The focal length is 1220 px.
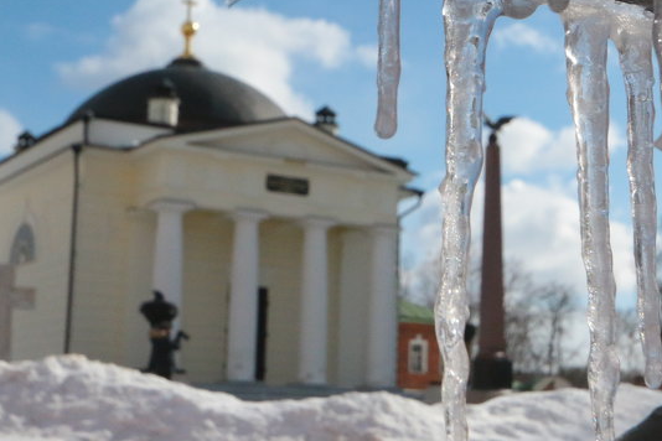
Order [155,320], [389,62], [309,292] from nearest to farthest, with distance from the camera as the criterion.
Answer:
[389,62], [155,320], [309,292]

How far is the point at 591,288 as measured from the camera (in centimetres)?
197

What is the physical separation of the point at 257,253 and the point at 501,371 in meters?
9.41

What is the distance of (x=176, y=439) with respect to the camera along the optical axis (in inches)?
416

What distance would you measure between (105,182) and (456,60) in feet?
94.0

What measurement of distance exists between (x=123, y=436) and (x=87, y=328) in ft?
61.2

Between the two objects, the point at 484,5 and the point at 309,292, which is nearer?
the point at 484,5

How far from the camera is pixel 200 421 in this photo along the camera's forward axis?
10.9 meters

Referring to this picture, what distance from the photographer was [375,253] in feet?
99.7

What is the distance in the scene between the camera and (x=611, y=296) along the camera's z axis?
1.99 metres

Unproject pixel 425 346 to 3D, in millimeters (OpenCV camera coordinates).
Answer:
(3705, 4899, 47635)

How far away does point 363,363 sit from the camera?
30.0 metres

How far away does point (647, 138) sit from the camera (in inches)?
71.9

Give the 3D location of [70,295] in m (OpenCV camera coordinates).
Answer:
(-6.04, 1.74, 28.98)

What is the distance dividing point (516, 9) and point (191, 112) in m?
32.2

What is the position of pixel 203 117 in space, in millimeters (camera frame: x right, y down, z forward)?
(-3428, -2813, 33424)

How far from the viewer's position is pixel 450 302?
2061 mm

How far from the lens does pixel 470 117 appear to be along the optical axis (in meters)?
1.79

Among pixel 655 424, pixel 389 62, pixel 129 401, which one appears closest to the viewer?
pixel 655 424

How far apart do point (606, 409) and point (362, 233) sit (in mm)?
28784

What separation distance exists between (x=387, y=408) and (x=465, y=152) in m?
9.77

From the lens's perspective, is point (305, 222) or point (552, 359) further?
point (552, 359)

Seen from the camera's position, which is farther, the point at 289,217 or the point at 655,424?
the point at 289,217
